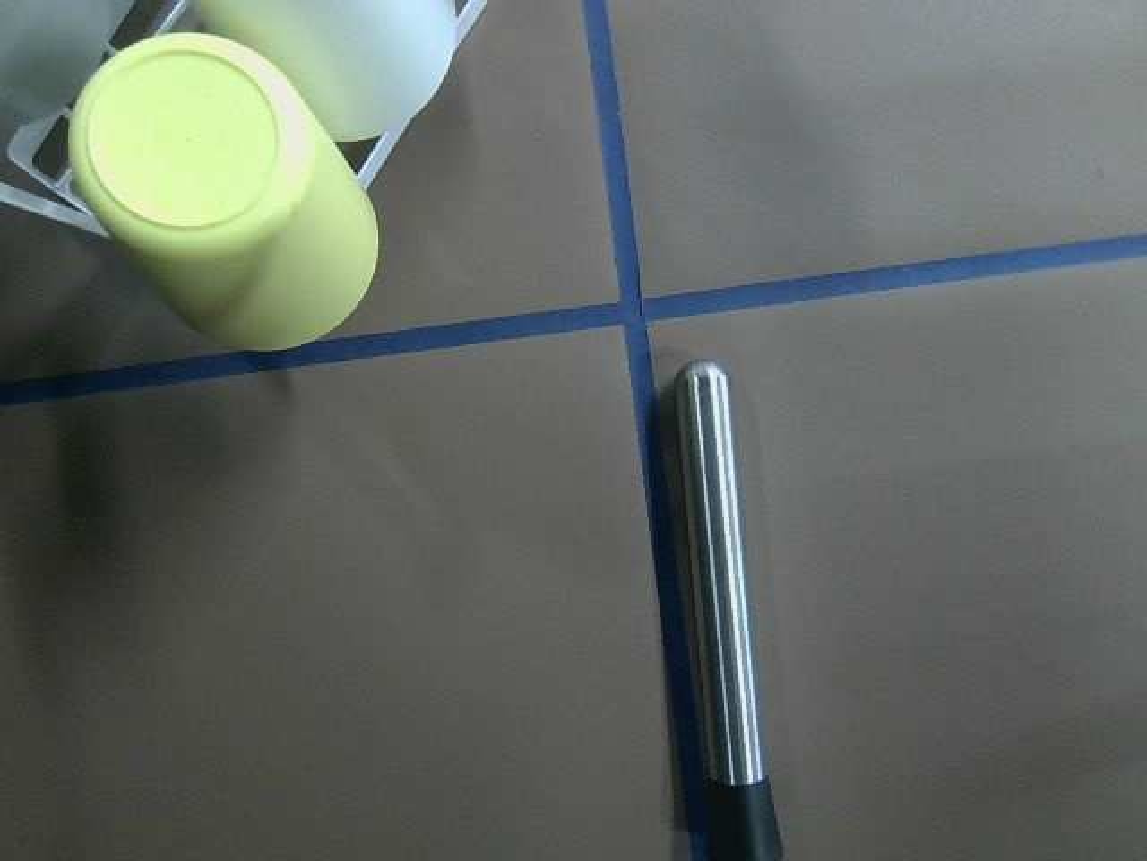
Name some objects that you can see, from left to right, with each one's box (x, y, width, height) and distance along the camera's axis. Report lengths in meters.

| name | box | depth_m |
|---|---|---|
| white wire rack | [0, 0, 487, 235] | 0.352 |
| white cup | [0, 0, 122, 131] | 0.274 |
| yellow cup | [70, 34, 308, 316] | 0.199 |
| white cup | [195, 0, 260, 140] | 0.248 |
| silver metal rod | [677, 362, 90, 424] | 0.345 |

